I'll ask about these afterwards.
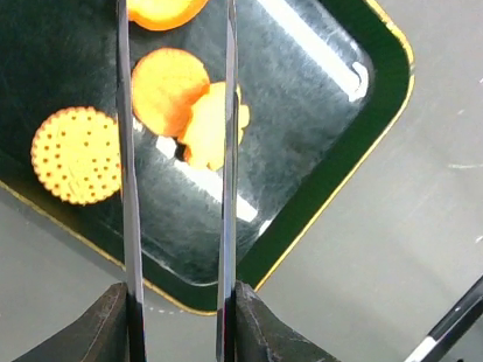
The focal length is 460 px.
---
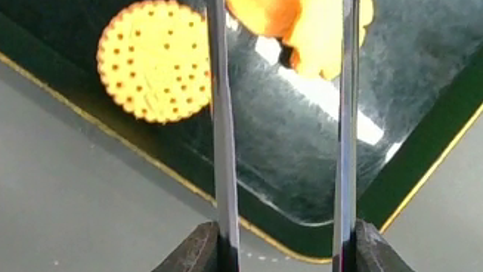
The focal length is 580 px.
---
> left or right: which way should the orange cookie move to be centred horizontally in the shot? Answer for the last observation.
Right
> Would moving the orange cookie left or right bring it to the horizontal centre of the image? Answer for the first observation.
Right
